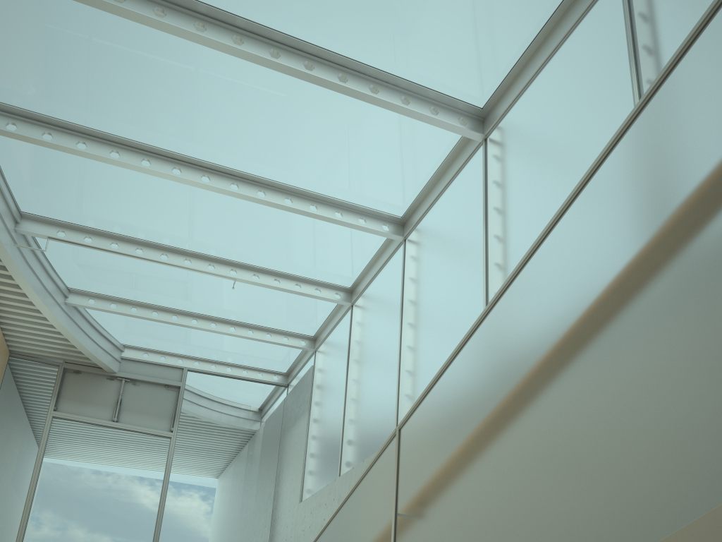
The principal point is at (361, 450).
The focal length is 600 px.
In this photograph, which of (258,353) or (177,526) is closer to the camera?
(177,526)

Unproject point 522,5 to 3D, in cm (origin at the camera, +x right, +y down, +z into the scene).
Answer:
(125, -346, 466)

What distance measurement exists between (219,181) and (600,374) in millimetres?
6079

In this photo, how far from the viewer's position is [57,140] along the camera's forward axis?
19.1ft

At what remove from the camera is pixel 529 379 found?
1625mm

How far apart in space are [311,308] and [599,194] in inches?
316

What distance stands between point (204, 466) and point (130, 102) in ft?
20.4

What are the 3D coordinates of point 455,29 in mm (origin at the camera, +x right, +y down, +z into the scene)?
(763, -3406, 4856)

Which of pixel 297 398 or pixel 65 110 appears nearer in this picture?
pixel 65 110

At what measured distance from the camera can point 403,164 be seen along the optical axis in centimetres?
631

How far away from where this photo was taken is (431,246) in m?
6.41

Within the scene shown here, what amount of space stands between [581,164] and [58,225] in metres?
6.17

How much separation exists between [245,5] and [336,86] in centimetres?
90

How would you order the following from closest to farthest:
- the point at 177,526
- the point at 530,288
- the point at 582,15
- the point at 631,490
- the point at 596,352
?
the point at 631,490
the point at 596,352
the point at 530,288
the point at 582,15
the point at 177,526

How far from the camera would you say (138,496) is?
1010cm

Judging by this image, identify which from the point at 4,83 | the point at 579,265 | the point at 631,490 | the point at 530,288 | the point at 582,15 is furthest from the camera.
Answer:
the point at 4,83

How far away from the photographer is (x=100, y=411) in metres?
10.3

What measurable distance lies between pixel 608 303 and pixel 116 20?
5270 millimetres

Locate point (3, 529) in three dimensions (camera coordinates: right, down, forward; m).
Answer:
(-5.49, 1.22, 9.21)

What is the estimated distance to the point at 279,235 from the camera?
750 centimetres

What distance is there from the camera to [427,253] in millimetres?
6467

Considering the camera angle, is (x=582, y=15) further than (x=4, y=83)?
No

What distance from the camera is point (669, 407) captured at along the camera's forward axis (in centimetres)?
117
